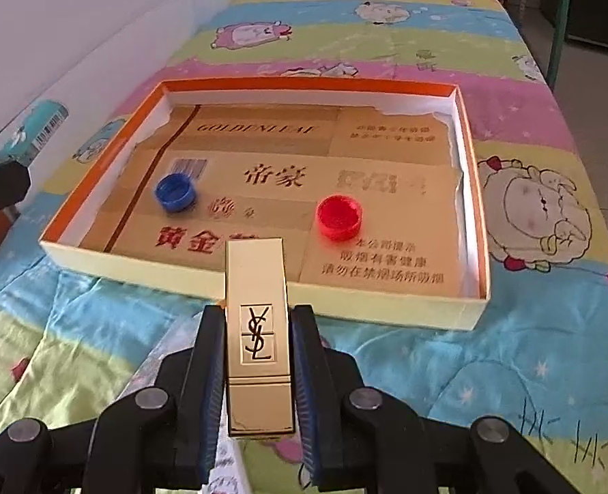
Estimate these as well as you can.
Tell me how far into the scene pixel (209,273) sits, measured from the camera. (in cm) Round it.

approximately 24 centimetres

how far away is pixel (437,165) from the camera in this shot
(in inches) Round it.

approximately 13 inches

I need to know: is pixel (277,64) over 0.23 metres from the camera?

yes

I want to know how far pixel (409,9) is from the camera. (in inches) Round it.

approximately 22 inches

